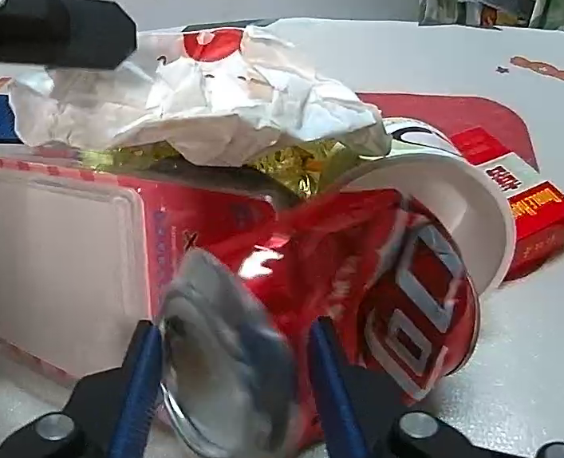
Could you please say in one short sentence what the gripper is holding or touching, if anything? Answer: The gripper's fingers are around a crushed red can and appear to be gripping it.
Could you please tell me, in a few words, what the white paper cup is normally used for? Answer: Holding drinks
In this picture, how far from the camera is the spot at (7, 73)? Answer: ~20.4 inches
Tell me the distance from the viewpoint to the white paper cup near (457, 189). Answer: ~6.6 inches
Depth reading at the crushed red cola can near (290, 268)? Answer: ~4.8 inches
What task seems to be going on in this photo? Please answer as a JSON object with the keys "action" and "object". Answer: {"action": "picking up", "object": "crushed red can"}
